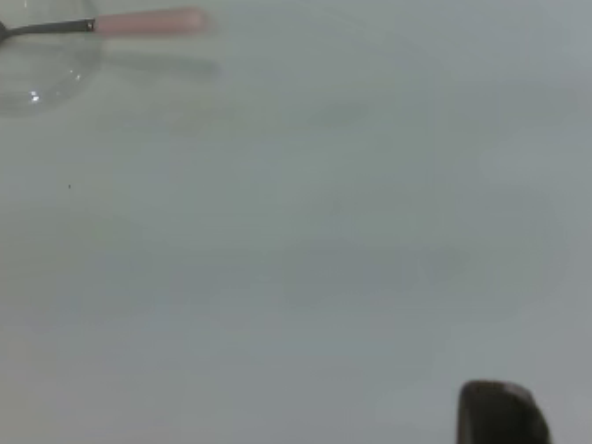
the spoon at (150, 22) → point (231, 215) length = 11.9 centimetres
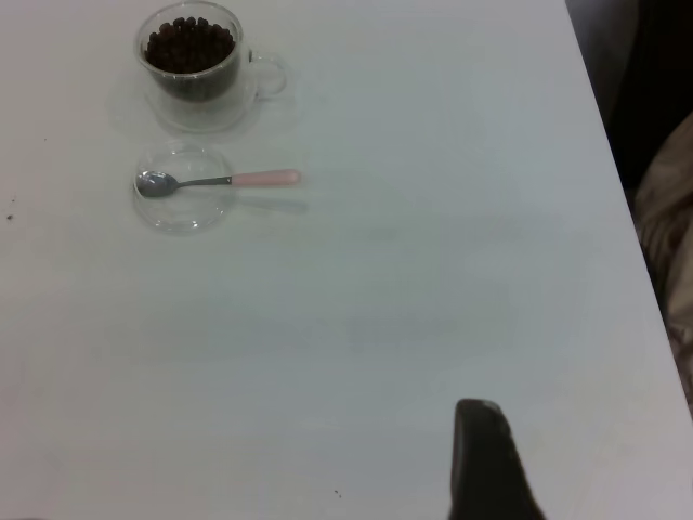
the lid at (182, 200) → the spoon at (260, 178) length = 6.8 centimetres
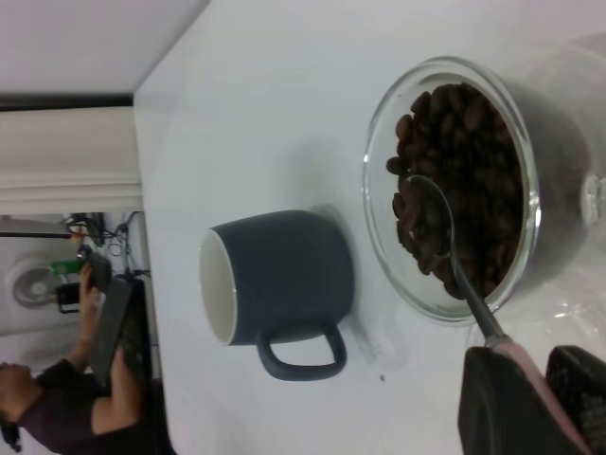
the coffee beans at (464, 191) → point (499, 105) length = 3.5 centimetres
